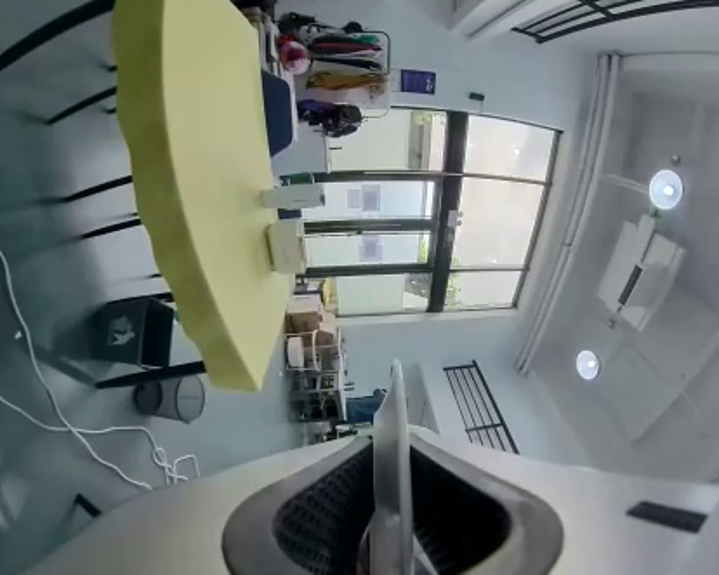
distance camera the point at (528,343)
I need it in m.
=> 4.93 metres, roughly.
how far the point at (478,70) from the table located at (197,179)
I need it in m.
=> 4.04 metres or so.
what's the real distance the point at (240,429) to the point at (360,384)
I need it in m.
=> Around 3.90 metres.
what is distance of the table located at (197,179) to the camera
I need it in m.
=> I'd say 0.53 metres.
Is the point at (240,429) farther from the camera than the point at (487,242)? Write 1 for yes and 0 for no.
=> 0
